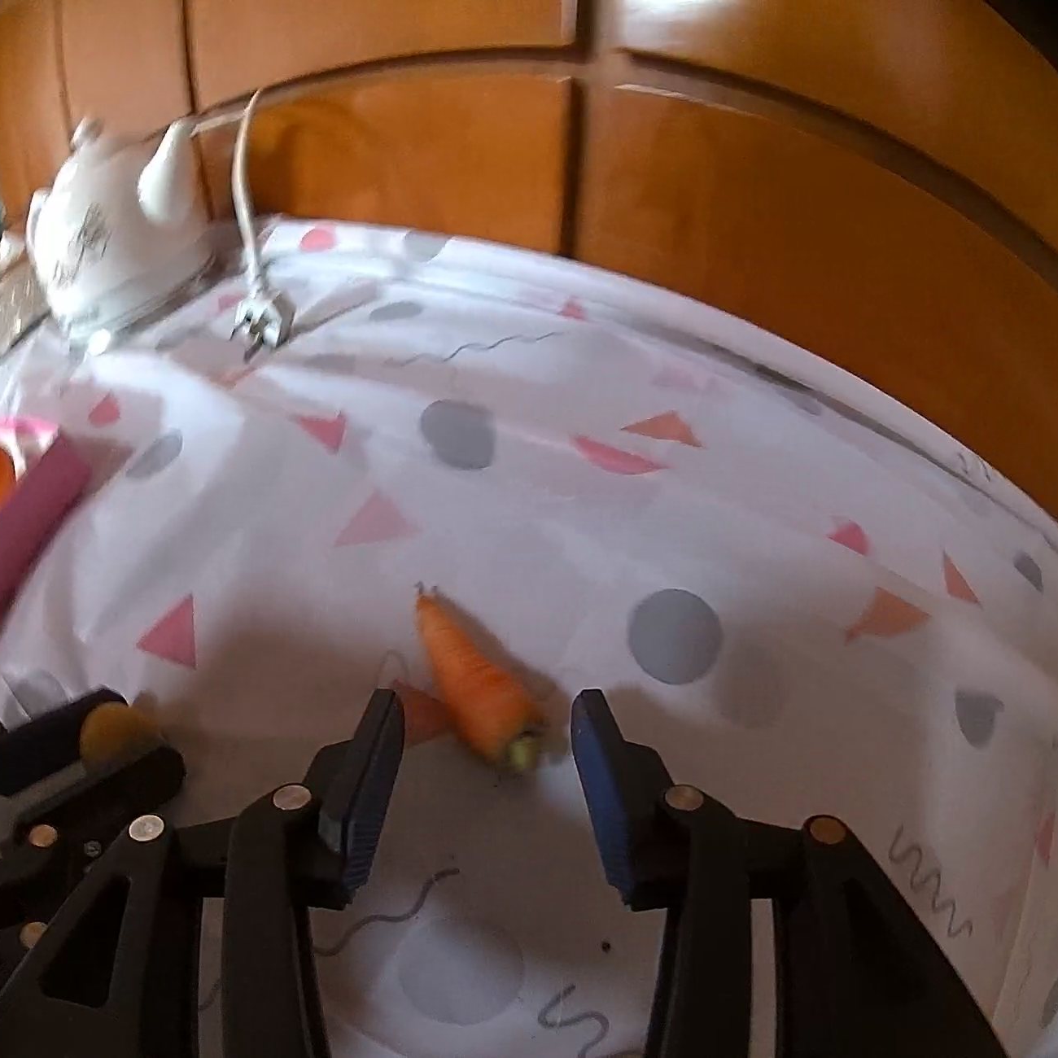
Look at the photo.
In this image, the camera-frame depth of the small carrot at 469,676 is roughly 5.0 inches.
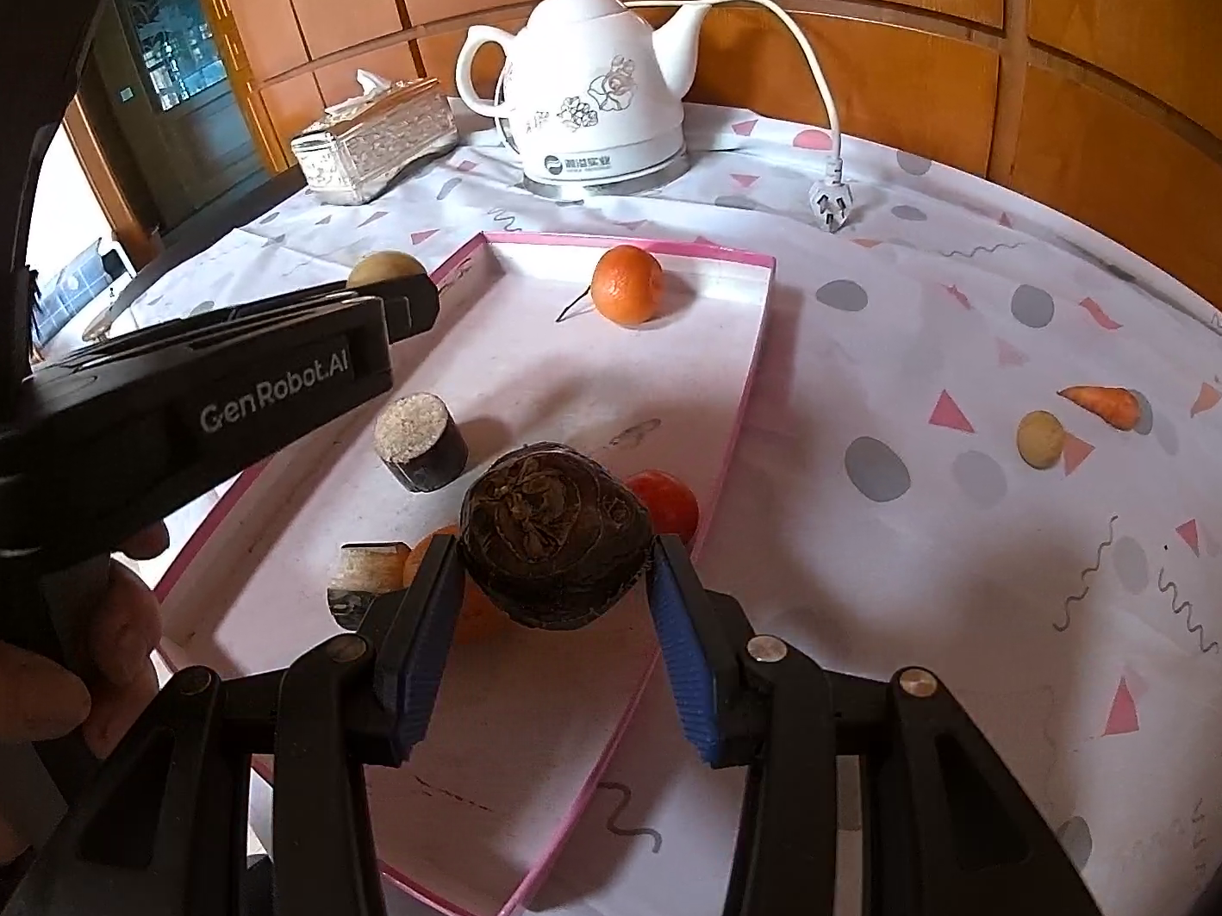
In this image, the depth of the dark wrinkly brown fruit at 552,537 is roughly 4.3 inches.
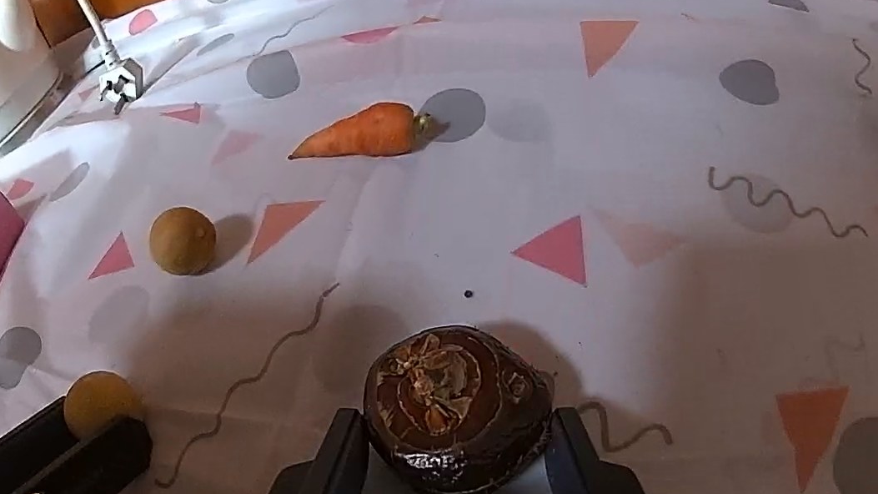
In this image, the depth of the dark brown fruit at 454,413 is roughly 4.2 inches.
